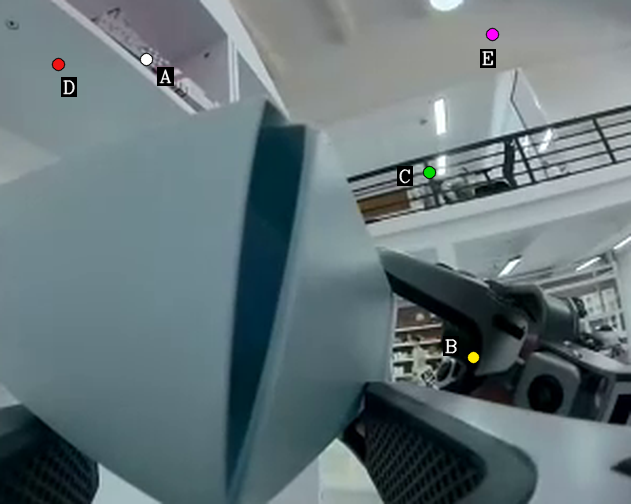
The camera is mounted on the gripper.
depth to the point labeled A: 0.36 m
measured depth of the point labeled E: 4.90 m
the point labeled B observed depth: 0.18 m
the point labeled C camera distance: 4.95 m
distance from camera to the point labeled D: 0.26 m
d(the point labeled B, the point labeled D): 0.49 m
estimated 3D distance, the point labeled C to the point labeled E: 2.93 m
